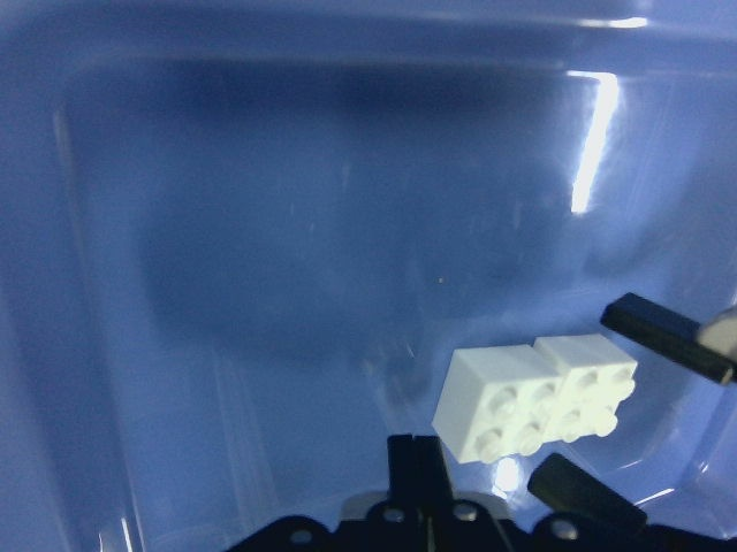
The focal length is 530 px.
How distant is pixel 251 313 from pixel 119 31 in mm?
71

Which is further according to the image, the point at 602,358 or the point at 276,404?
the point at 602,358

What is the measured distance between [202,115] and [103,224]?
3.2cm

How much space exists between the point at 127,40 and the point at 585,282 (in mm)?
156

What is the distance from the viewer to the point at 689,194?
0.614ft

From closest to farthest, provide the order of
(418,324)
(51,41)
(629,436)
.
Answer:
(51,41) < (418,324) < (629,436)

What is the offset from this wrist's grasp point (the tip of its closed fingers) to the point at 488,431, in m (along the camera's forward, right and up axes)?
(0.013, 0.025, 0.008)

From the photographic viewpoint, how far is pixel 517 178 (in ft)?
0.508

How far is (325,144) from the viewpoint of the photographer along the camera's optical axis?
5.05 inches

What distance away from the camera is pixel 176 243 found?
125mm

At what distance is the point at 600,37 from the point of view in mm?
137

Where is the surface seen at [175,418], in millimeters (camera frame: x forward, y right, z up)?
(148, -54, -39)

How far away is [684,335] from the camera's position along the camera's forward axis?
0.167 m

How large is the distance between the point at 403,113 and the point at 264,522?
141 millimetres

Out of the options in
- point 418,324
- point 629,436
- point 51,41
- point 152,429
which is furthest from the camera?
point 629,436

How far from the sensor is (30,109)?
10.1 centimetres

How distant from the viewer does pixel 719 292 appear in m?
0.223

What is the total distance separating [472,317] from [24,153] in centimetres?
12.8

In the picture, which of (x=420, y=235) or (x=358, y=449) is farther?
(x=358, y=449)

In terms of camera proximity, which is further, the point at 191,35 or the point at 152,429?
the point at 152,429

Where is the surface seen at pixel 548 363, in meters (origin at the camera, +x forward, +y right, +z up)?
(0.177, 0.059, -0.028)

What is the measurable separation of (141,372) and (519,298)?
11.8 centimetres

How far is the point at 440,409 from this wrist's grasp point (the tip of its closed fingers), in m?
0.031

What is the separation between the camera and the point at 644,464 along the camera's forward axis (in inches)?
10.58

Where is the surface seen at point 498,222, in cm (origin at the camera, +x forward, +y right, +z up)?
(16.0, 3.8, 1.7)

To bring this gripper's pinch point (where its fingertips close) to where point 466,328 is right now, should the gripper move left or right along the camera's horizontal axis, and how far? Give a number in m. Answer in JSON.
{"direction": "right", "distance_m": 0.019}

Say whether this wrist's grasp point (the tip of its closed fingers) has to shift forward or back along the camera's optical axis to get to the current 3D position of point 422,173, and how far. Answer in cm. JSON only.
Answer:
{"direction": "back", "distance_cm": 1.8}
